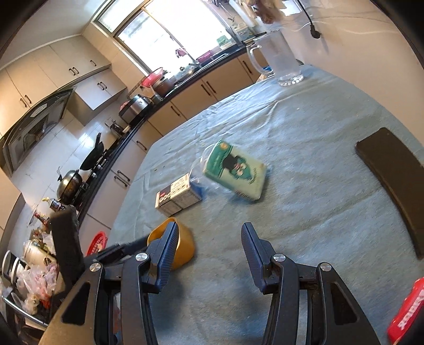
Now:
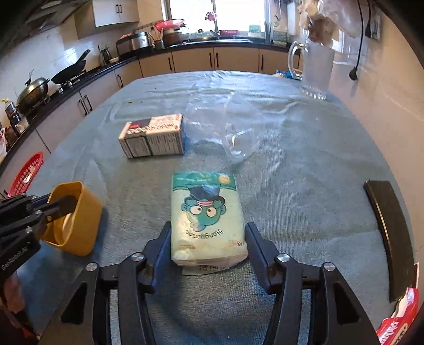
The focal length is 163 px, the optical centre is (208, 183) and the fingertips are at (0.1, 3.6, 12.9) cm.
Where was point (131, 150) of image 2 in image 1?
[167, 211]
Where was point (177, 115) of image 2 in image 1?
[186, 175]
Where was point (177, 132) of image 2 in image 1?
[189, 189]
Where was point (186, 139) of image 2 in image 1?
[201, 188]
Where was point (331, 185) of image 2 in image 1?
[320, 170]
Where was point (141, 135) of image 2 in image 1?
[168, 200]
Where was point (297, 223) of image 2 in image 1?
[288, 220]
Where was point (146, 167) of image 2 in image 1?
[181, 219]
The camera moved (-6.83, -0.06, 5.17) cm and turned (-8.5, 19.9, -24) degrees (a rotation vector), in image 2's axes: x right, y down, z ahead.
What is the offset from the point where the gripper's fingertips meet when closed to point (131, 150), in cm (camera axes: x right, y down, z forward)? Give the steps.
Match in image 1: (167, 211)
Lens distortion: too large to triangulate
Estimated depth ≈ 18.0 cm
Right of the camera ≈ -9.4 cm
Down from the camera ≈ -4.0 cm
From the fingertips = (right, down, depth) - fingertips = (-9.4, -4.0, 18.0) - (0.1, 3.6, 12.9) = (-9.5, -7.6, 5.1) cm
Would closing now pinch that exact spot? no
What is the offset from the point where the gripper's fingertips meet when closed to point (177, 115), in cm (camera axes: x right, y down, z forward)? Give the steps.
Match in image 1: (186, 175)
Lens distortion: small
Corrected for the turn = (186, 175) rotated by (8.5, -19.9, 24) degrees = (135, 126)
Disparity in x = 135 - 177 = -42 px
Pixels from centre = 135 - 208 = -73 px
Depth = (focal length * move right - pixels from centre * move ahead) / disparity = (163 * (-6.83) - (-73) * 5.17) / (-42) = (-1113.29 - (-377.41)) / (-42) = -735.88 / (-42) = 17.5 cm
Right of the camera ≈ -3.7 cm
Down from the camera ≈ -7.9 cm
From the fingertips = (right, down, depth) - fingertips = (-3.7, -7.9, 17.5) - (0.1, 3.6, 12.9) = (-3.8, -11.5, 4.6) cm
Would closing now pinch that exact spot? no
